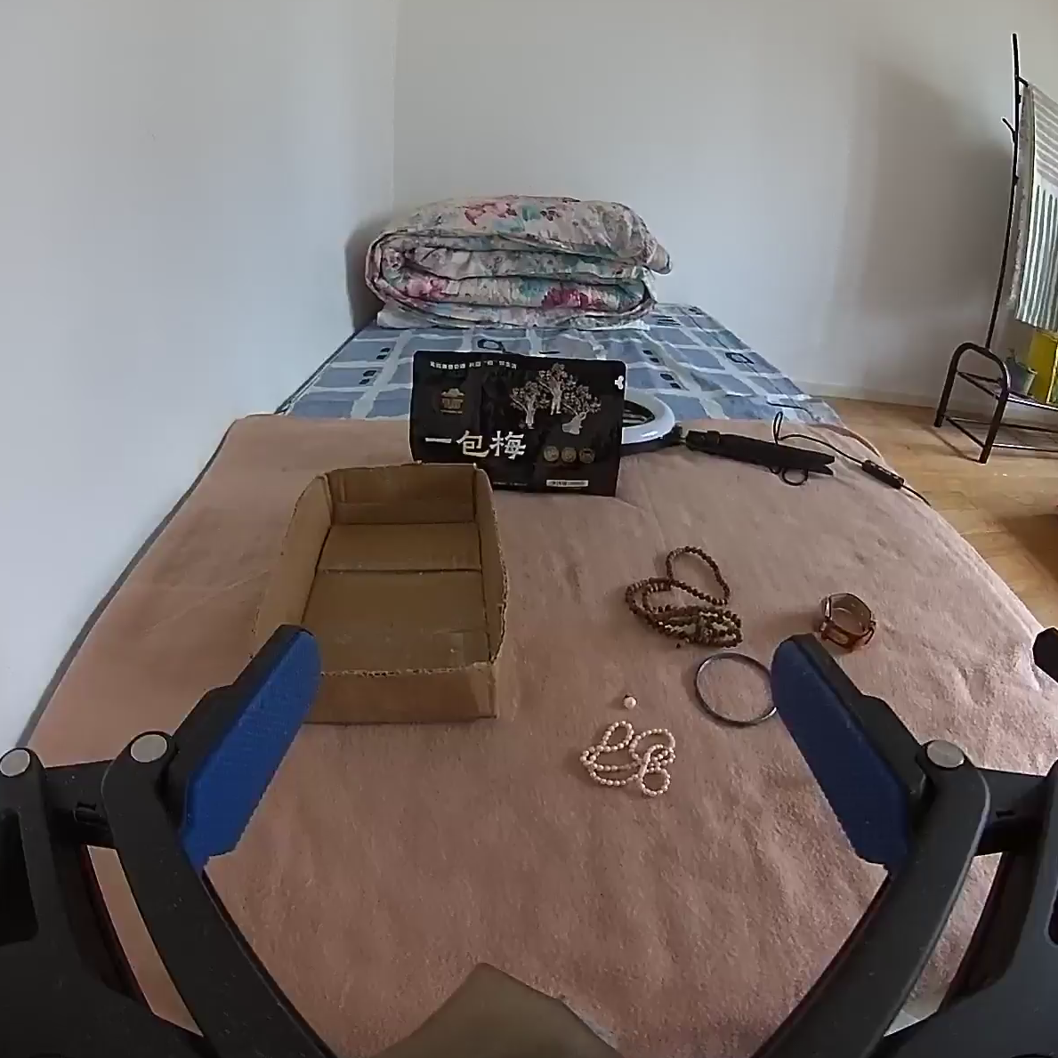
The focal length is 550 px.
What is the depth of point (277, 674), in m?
0.091
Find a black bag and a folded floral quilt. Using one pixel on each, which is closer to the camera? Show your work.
Black bag: at (520, 424), depth ≈ 59.8 cm
Folded floral quilt: at (520, 263), depth ≈ 125.3 cm
Comparison: 59.8 < 125.3
Closer: black bag
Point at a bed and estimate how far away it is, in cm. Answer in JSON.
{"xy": [537, 852], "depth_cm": 26.4}
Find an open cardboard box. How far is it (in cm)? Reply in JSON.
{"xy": [395, 593], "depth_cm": 45.0}
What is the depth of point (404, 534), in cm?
52.6
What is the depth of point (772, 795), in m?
0.292
